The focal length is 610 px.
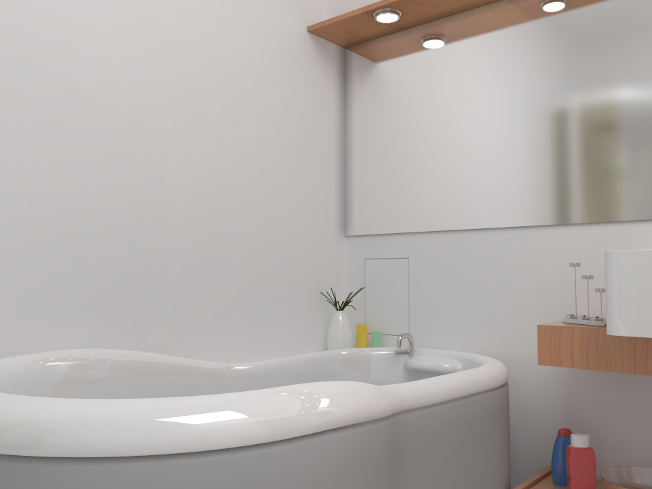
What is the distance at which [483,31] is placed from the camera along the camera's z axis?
241cm

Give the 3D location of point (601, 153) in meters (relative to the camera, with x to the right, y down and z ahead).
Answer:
(0.95, -0.31, 2.10)

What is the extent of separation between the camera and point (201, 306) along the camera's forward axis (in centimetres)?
219

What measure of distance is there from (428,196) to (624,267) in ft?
3.57

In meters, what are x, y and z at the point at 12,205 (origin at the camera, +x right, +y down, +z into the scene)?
(-0.87, -0.11, 1.70)

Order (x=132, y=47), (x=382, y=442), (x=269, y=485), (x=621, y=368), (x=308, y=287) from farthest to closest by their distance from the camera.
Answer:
(x=308, y=287) > (x=132, y=47) > (x=621, y=368) > (x=382, y=442) > (x=269, y=485)

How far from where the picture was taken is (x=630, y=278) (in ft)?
5.02

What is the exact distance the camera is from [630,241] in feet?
6.69

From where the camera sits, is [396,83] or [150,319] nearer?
[150,319]

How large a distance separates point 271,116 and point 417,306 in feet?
3.26

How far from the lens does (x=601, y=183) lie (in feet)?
6.88

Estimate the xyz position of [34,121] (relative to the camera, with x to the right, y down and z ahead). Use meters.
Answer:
(-0.84, -0.35, 1.76)

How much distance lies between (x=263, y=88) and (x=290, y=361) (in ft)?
3.57

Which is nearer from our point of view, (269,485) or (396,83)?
(269,485)

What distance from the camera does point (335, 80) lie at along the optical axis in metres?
2.81

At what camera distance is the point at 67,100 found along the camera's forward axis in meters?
1.83

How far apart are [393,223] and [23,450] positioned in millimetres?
1912

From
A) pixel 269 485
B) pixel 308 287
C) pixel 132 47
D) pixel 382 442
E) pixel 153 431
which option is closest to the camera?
pixel 153 431

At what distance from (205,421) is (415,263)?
5.60ft

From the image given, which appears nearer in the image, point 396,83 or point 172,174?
point 172,174

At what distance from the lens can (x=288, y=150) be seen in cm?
256

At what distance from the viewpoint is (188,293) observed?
2.14 metres

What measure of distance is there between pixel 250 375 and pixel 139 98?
0.98 metres
